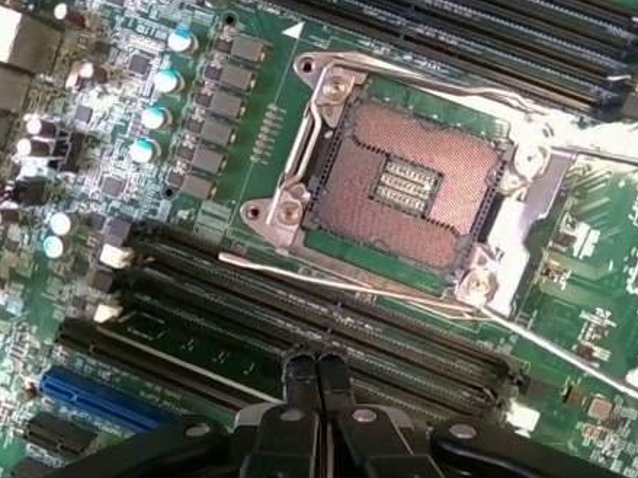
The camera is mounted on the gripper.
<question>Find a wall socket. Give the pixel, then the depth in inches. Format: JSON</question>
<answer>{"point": null, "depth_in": null}</answer>
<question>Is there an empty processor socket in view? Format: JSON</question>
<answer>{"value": true}</answer>
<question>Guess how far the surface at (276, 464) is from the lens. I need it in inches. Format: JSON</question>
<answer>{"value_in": 3.6}</answer>
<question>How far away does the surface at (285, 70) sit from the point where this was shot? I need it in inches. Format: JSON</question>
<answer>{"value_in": 7.9}</answer>
